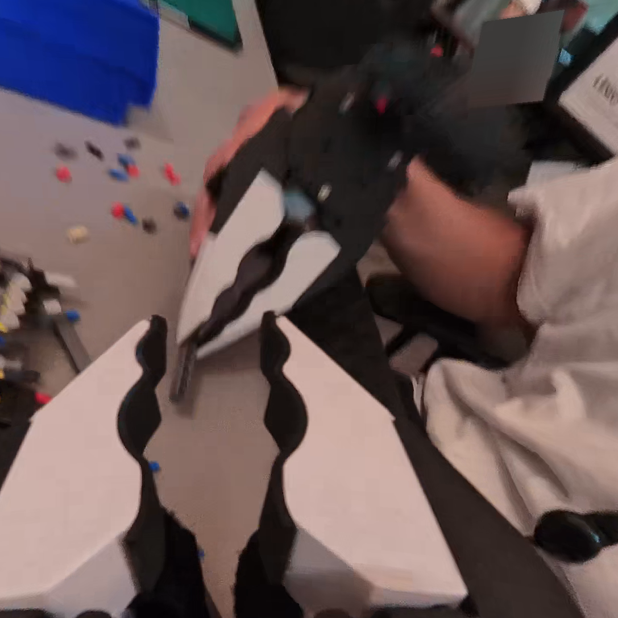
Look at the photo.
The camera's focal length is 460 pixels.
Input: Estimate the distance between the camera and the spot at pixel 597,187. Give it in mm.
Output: About 428 millimeters.
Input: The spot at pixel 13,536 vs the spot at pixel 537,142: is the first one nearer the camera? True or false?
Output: True.
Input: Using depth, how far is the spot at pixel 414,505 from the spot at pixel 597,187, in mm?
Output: Around 418 millimeters, point to point.
